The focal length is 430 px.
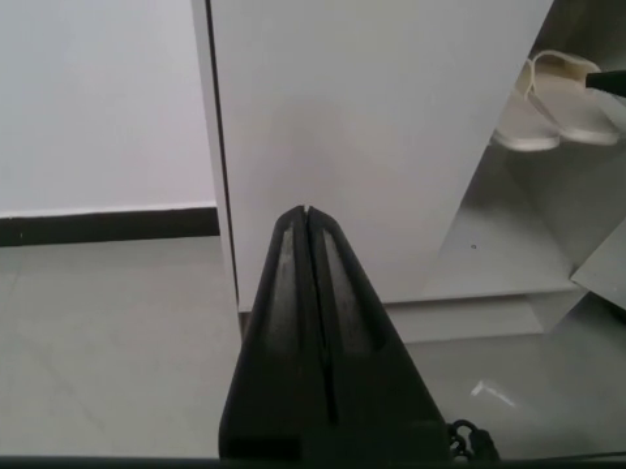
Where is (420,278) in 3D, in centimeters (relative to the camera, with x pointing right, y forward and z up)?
(11.6, 48.4, -4.8)

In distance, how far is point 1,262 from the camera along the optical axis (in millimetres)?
625

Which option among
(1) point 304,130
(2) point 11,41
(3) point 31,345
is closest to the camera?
(1) point 304,130

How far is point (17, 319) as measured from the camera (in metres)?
0.572

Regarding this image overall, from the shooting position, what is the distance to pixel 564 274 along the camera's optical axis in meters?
0.558

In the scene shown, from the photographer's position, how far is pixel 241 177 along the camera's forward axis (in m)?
0.339

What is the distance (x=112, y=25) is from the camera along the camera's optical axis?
1.497 ft

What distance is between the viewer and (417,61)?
11.56 inches

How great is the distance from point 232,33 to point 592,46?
466 mm

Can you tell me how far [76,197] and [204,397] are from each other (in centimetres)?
35.2

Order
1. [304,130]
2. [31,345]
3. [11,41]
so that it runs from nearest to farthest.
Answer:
[304,130], [11,41], [31,345]

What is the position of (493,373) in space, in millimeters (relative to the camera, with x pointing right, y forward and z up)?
(247, 611, -193)

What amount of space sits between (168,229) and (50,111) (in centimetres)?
24.0

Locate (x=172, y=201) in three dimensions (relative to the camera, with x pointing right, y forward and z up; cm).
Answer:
(-21.9, 64.0, 5.2)

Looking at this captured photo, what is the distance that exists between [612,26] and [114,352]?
0.720 metres

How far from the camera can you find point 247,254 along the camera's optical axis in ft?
1.340

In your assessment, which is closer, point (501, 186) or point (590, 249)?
point (590, 249)

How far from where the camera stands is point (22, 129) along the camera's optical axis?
1.709 ft

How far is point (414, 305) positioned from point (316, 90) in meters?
0.420

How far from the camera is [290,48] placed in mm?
271

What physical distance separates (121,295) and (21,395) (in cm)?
18.1

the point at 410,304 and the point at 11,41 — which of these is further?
the point at 410,304

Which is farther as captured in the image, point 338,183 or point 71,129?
point 71,129
